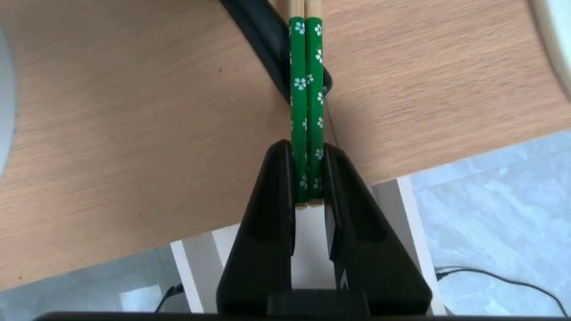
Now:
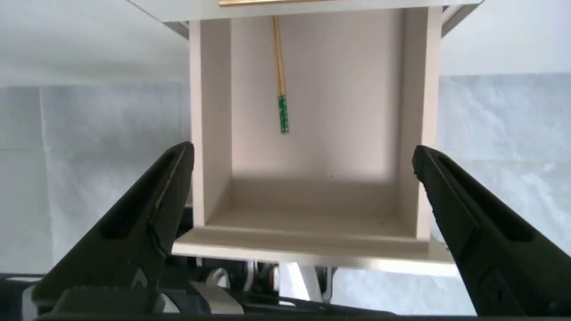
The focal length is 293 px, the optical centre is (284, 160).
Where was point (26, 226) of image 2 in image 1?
out of view
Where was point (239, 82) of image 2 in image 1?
hidden
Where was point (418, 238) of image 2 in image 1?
out of view
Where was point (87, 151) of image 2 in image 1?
[61, 294]
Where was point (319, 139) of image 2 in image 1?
[314, 238]
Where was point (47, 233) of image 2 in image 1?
out of view
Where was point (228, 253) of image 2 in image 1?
out of view
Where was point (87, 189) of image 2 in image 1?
out of view
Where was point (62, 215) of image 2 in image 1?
out of view
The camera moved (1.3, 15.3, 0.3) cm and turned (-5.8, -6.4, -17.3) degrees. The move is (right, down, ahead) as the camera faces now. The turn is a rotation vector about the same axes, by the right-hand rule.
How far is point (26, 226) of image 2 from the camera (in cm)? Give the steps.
Match in image 1: out of view, so can't triangulate
Depth ≈ 102.4 cm
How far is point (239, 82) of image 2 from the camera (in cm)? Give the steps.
Match in image 1: hidden, so can't triangulate
Depth ≈ 56.9 cm
